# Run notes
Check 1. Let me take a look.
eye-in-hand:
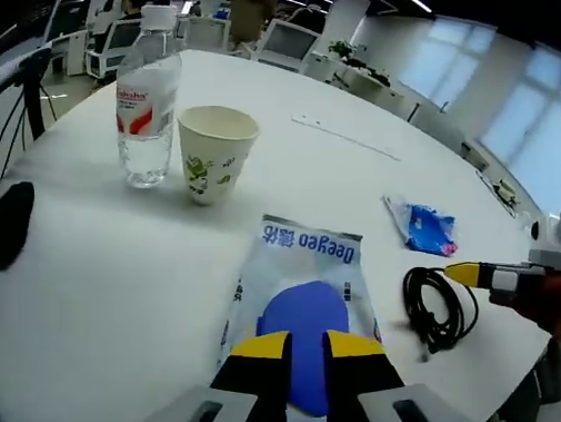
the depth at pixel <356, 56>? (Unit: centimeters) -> 504.6
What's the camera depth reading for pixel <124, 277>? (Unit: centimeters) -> 15.0
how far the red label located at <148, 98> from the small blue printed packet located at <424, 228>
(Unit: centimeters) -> 38.9
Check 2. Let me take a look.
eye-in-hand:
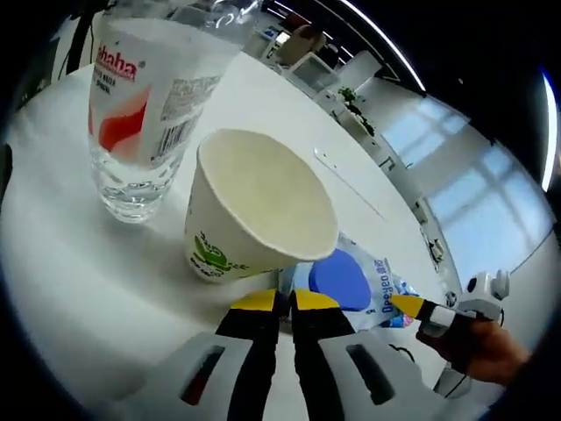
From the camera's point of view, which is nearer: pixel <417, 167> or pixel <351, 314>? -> pixel <351, 314>
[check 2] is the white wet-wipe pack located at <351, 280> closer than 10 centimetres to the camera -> No
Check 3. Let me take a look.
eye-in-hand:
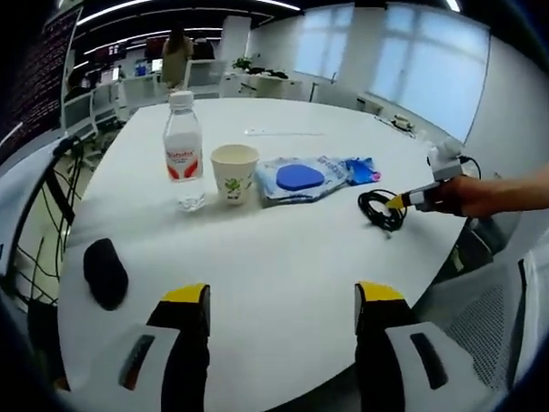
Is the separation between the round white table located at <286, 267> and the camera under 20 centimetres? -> No
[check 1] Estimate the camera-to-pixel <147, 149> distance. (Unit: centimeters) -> 18.8
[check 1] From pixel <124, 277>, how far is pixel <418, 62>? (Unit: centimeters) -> 474.8
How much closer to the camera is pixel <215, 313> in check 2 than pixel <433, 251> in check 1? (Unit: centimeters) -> 19.5
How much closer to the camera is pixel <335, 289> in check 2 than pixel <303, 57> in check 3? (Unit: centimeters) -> 314.0
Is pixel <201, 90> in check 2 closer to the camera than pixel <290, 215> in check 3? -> Yes
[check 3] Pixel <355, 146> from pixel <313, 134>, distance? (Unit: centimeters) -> 16.5
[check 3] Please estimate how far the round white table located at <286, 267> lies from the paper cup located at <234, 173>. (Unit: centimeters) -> 14.7
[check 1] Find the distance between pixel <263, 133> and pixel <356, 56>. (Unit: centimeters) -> 646.2
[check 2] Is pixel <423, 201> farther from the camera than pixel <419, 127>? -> No
